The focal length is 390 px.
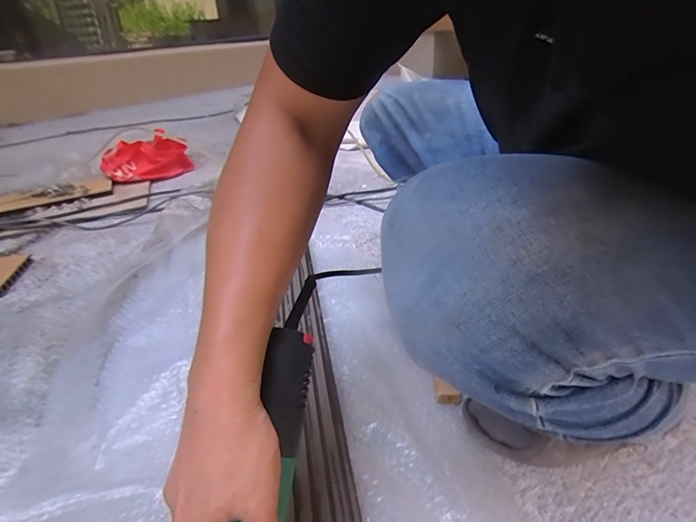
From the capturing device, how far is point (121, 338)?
67.9cm

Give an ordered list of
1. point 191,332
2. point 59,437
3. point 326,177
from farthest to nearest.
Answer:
point 191,332 > point 59,437 > point 326,177

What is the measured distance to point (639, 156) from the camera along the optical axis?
210 mm

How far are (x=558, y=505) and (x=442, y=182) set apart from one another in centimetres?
42.4

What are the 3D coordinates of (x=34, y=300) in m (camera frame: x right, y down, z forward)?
(-0.671, 0.085, 0.838)

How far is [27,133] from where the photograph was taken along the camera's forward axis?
6.903 feet

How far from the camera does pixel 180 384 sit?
572 mm

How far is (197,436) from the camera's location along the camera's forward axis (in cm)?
26.6

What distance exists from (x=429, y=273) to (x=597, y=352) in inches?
3.70

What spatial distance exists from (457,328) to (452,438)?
0.363 meters

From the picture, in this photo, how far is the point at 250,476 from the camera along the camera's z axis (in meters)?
0.261

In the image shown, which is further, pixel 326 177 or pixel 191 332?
pixel 191 332

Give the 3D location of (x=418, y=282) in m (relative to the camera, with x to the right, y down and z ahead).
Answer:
(0.039, 0.012, 0.213)

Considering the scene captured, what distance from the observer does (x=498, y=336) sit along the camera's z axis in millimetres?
198

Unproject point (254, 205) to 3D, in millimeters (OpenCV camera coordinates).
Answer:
(-74, -44, 308)

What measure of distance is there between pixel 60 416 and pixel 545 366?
2.185 feet

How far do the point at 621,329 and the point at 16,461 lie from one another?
706mm

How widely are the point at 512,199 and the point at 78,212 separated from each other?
4.506 ft

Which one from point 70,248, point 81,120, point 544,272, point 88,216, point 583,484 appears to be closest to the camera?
point 544,272

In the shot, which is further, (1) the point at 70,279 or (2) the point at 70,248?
(2) the point at 70,248

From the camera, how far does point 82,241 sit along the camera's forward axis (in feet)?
3.488

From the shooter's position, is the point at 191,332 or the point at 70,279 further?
the point at 70,279

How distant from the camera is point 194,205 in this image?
1.062 meters
